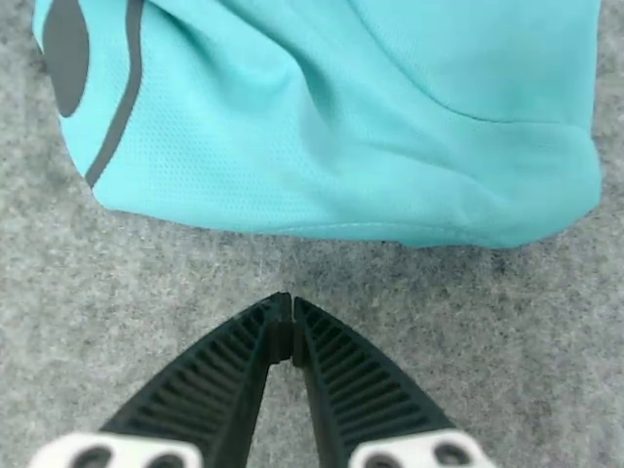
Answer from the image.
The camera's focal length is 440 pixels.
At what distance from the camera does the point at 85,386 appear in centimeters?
13.6 centimeters
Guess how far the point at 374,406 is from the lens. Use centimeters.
8.6 centimeters
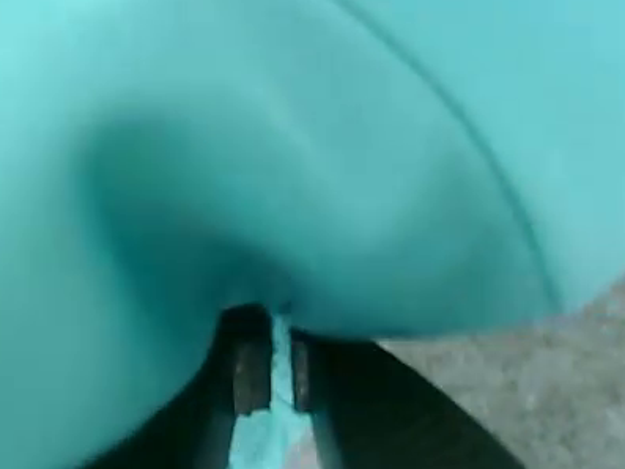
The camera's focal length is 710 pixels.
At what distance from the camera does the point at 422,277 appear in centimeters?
12.7 centimeters
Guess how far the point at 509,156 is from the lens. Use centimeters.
11.9 centimeters
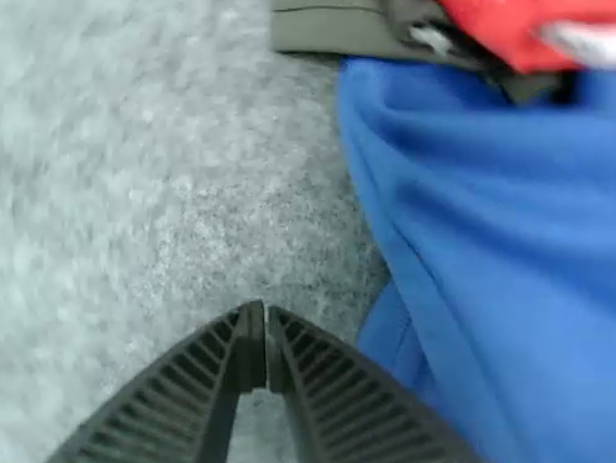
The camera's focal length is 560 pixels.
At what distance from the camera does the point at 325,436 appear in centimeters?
9.1 centimeters
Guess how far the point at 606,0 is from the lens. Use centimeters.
12.7 centimeters
